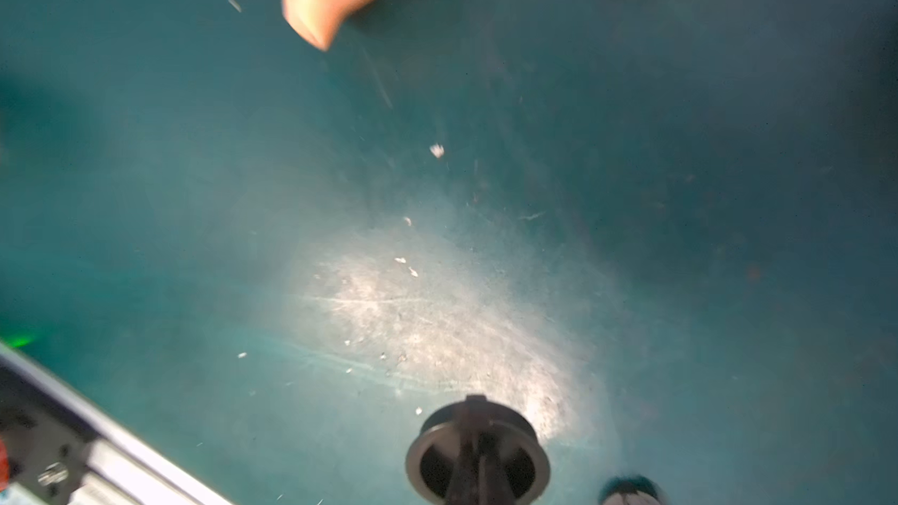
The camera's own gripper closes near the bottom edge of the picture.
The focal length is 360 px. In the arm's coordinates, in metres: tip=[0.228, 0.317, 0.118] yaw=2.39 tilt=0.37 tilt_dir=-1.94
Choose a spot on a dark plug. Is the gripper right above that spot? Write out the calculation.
Dark plug: at (428, 446)
Where the gripper would land: (497, 347)
Offset right in the picture ≈ -0.012 m
Offset up in the picture ≈ 0.007 m (measured parallel to the ground, though from here the point appears below the landing spot)
Picture right, in the arm's axes = (cos(yaw), sin(yaw)) = (cos(2.39), sin(2.39)) = (-0.731, 0.683)
Picture up, in the arm's axes = (-sin(yaw), cos(yaw)) = (-0.683, -0.731)
Move = offset right × picture right + offset up × picture up = -0.012 × (-0.731, 0.683) + 0.007 × (-0.683, -0.731) = (0.004, -0.013) m
Target = tip + move = (0.228, 0.317) + (0.004, -0.013) = (0.232, 0.304) m
Length of the move = √(0.004² + (-0.013)²) = 0.014 m
Lined up (within 0.02 m)? 0.014 < 0.02, so yes
